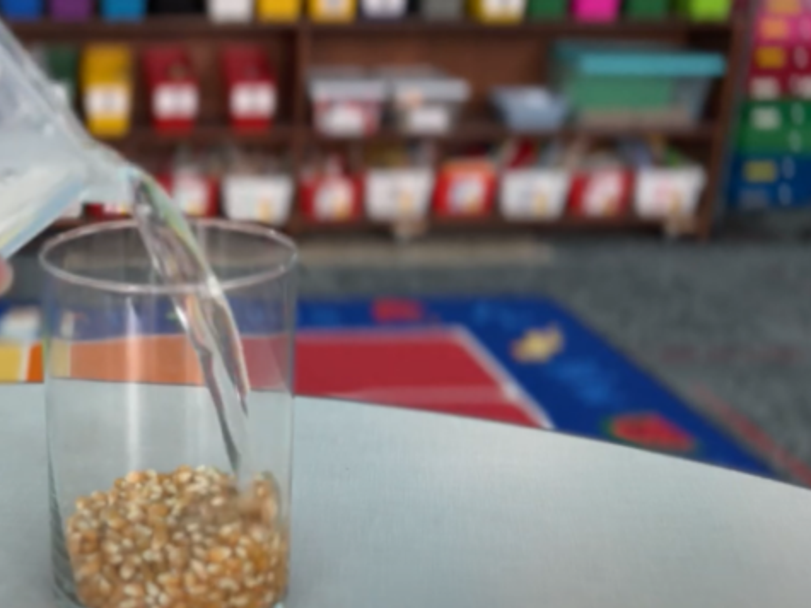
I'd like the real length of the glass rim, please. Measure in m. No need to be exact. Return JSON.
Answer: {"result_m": 0.09}
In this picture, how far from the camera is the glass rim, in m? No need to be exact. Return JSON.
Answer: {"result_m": 0.66}
